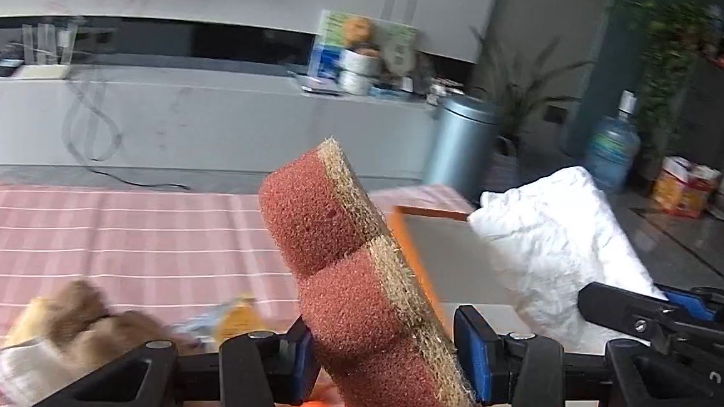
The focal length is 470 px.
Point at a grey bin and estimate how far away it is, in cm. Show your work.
Position in the image: (468, 121)
Edge pixels: (435, 138), (490, 154)
Apparent size = sqrt((490 - 435)^2 + (154 - 138)^2) = 57 px
Real size: about 21.7 cm
Distance from the camera = focal length * real size / apparent size = 470 * 21.7 / 57 = 178.9 cm
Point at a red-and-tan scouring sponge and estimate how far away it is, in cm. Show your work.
Position in the image: (381, 342)
Edge pixels: (313, 337), (418, 282)
Apparent size = sqrt((418 - 313)^2 + (337 - 282)^2) = 119 px
Real size: about 3.0 cm
Distance from the camera = focal length * real size / apparent size = 470 * 3.0 / 119 = 11.8 cm
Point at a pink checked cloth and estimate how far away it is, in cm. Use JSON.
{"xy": [16, 246], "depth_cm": 39.6}
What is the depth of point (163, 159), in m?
1.467
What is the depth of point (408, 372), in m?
0.110
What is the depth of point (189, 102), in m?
1.417
